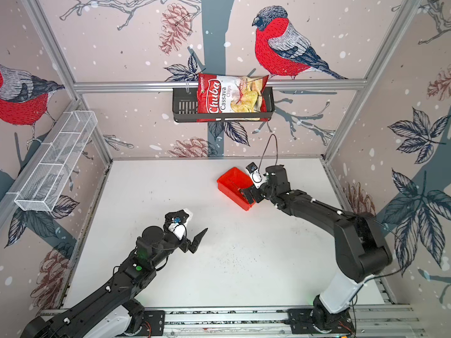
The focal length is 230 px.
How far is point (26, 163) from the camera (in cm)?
71.6
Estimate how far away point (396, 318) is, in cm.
76.7
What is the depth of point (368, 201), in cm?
96.4
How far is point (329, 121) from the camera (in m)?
1.10
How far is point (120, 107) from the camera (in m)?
1.05
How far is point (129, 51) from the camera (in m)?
0.87
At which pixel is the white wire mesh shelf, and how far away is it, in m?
(41, 192), 0.706 m
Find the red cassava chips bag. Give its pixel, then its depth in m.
(217, 93), 0.890 m
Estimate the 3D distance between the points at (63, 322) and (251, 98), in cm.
86.2
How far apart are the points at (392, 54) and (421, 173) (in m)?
0.45
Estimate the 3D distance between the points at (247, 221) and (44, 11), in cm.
105.1
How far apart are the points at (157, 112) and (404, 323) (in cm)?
121.7
